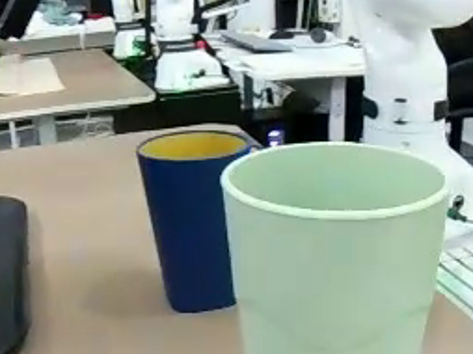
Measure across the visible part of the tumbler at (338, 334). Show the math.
Physical size ≈ 7.3 cm
Edge pixels: (243, 345), (426, 324)
Apparent size = √((426 - 243)² + (345 - 324)²) = 184 px
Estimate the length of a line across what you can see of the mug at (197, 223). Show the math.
Physical size ≈ 13.3 cm
Edge pixels: (197, 129), (197, 312)
Apparent size = 312 - 129 = 183 px
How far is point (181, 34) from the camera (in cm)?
189.1
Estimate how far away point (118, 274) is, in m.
0.544
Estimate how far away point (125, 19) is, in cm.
263.4
